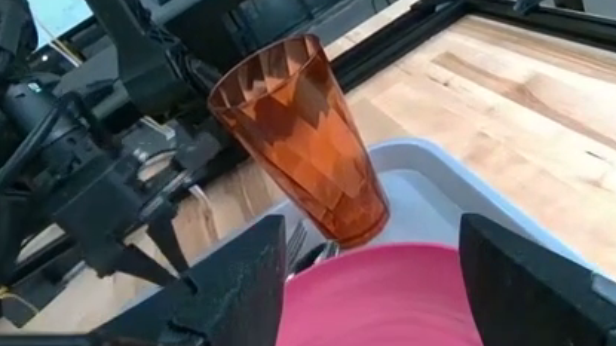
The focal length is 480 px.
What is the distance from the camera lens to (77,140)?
1.058 feet

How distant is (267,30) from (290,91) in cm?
347.6

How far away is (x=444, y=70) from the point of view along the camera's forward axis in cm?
54.1

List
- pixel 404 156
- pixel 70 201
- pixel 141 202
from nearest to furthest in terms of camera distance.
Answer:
pixel 70 201, pixel 141 202, pixel 404 156

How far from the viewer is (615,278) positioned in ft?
0.89

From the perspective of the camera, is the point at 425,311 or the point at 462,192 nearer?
the point at 425,311

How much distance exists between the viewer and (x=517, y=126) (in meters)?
0.41

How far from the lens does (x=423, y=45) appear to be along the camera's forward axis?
611 millimetres

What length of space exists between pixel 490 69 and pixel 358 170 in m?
0.23

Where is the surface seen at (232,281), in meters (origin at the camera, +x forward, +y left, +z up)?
(0.073, 0.011, -0.016)

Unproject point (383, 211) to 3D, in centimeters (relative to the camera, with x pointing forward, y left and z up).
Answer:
(39.7, -6.3, -3.1)

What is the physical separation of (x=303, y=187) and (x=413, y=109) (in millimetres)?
207

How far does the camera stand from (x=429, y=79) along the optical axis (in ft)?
1.77

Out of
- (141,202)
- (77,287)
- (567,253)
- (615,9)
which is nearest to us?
(567,253)

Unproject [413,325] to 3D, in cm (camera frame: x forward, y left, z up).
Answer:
(30.6, -6.7, -9.6)

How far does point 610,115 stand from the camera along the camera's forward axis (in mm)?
365

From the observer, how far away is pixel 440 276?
0.989 feet

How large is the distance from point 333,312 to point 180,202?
1.089 feet

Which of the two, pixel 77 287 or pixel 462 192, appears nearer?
pixel 462 192

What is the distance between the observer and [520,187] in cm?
35.7

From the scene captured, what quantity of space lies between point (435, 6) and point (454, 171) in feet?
1.17

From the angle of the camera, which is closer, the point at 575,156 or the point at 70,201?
the point at 70,201

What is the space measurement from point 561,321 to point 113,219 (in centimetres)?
29.7
